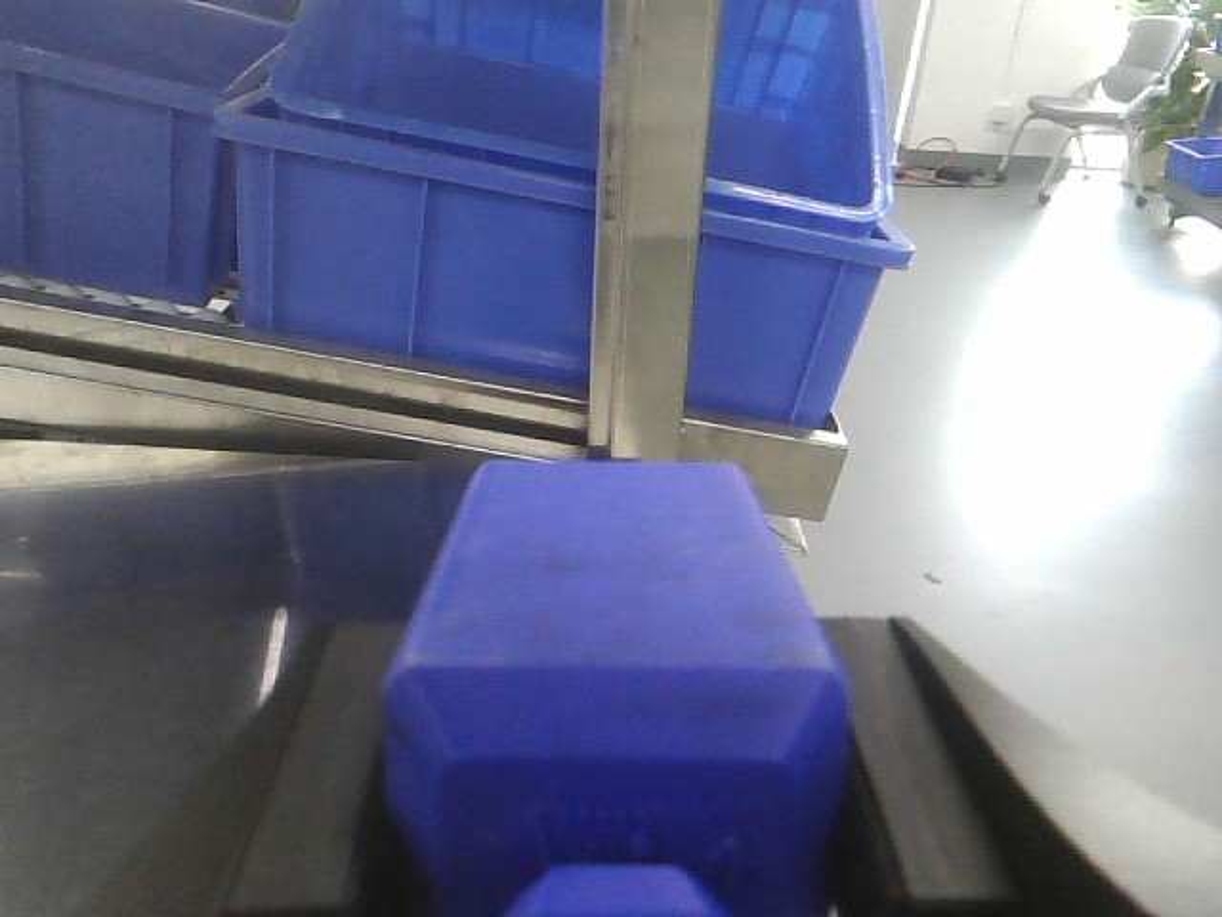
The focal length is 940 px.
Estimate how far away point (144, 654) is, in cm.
44.9
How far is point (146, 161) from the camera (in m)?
0.679
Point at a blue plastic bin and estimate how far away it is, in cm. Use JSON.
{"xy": [117, 172], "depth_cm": 68.1}
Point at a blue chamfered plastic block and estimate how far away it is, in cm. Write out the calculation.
Location: (617, 688)
Edges: (386, 689), (846, 689)
Size in pixels = 846 - 386 = 460 px
Physical size: about 3.9 cm
Depth = focal length * physical size / size in pixels = 940 * 3.9 / 460 = 8.0 cm
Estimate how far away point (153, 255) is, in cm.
71.2
